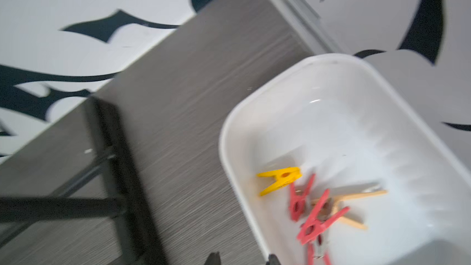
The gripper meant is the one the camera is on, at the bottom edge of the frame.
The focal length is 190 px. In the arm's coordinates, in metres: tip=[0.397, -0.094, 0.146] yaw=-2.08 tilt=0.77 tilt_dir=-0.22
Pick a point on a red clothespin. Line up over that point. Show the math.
Red clothespin: at (297, 200)
Where the gripper would land: (279, 234)
Error right in the picture ≈ 0.022 m
Error up in the picture ≈ 0.034 m
Picture right, in the arm's axes = (cos(yaw), sin(yaw)) = (cos(-2.08), sin(-2.08)) = (-0.487, -0.873)
Picture up, in the arm's axes = (-sin(yaw), cos(yaw)) = (0.873, -0.487)
Move = error right * picture right + error up * picture up = 0.022 * (-0.487, -0.873) + 0.034 * (0.873, -0.487) = (0.019, -0.036) m
Goal = tip + move = (0.397, -0.094) + (0.019, -0.036) = (0.416, -0.130) m
Distance to move = sqrt(0.019^2 + (-0.036)^2) = 0.041 m
Lined up before the move (within 0.02 m)? 0.041 >= 0.02, so no
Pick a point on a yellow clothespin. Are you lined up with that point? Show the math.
Yellow clothespin: at (288, 175)
Where the gripper would land: (279, 234)
Error right in the picture ≈ 0.014 m
Error up in the picture ≈ 0.062 m
Picture right, in the arm's axes = (cos(yaw), sin(yaw)) = (cos(-2.08), sin(-2.08)) = (-0.487, -0.873)
Picture up, in the arm's axes = (-sin(yaw), cos(yaw)) = (0.873, -0.487)
Move = error right * picture right + error up * picture up = 0.014 * (-0.487, -0.873) + 0.062 * (0.873, -0.487) = (0.047, -0.042) m
Goal = tip + move = (0.397, -0.094) + (0.047, -0.042) = (0.444, -0.136) m
Distance to move = sqrt(0.047^2 + (-0.042)^2) = 0.063 m
Lined up (within 0.02 m)? 0.063 >= 0.02, so no
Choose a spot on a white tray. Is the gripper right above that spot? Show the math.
White tray: at (433, 263)
Where the gripper would land: (279, 234)
Error right in the picture ≈ 0.141 m
Error up in the picture ≈ -0.019 m
Picture right, in the arm's axes = (cos(yaw), sin(yaw)) = (cos(-2.08), sin(-2.08)) = (-0.487, -0.873)
Picture up, in the arm's axes = (-sin(yaw), cos(yaw)) = (0.873, -0.487)
Move = error right * picture right + error up * picture up = 0.141 * (-0.487, -0.873) + (-0.019) * (0.873, -0.487) = (-0.085, -0.114) m
Goal = tip + move = (0.397, -0.094) + (-0.085, -0.114) = (0.312, -0.208) m
Distance to move = sqrt((-0.085)^2 + (-0.114)^2) = 0.142 m
Lined up (within 0.02 m)? 0.142 >= 0.02, so no
